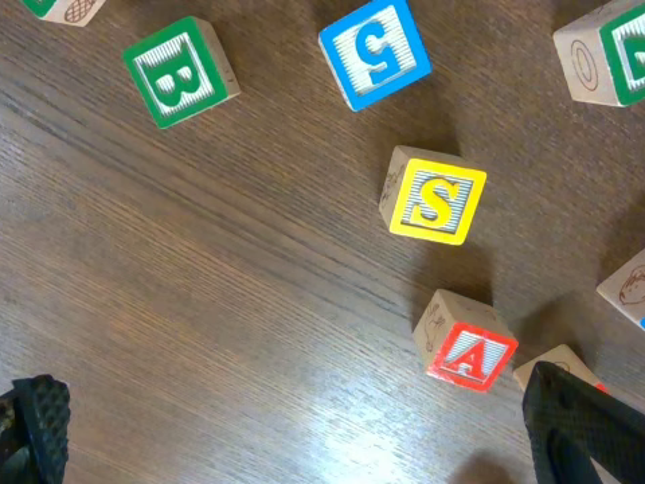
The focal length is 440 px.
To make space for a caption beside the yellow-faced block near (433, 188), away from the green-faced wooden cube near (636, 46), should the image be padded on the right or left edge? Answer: left
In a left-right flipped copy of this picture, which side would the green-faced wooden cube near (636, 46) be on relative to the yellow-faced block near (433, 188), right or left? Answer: left
